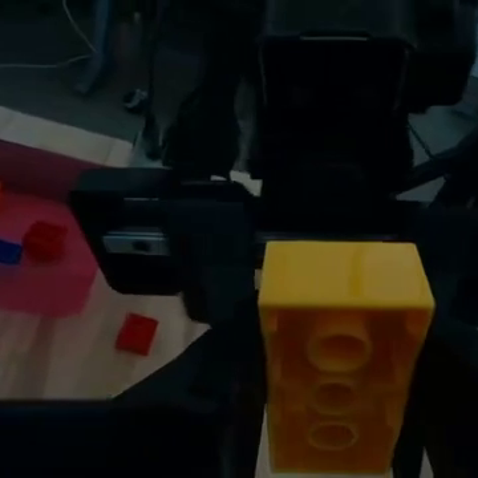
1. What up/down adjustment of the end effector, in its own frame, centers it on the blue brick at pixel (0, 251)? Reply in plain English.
For the arm to point straight at the blue brick at pixel (0, 251), its up/down shift in the gripper's own frame is 9.6 centimetres down.
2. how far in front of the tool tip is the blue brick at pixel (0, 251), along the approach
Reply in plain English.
Along the gripper's pointing direction, the blue brick at pixel (0, 251) lies ahead of the fingertips by 29.5 centimetres.
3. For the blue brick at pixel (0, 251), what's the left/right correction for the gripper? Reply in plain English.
Laterally, the blue brick at pixel (0, 251) lies away from the gripper tips by 30.8 centimetres to the left.
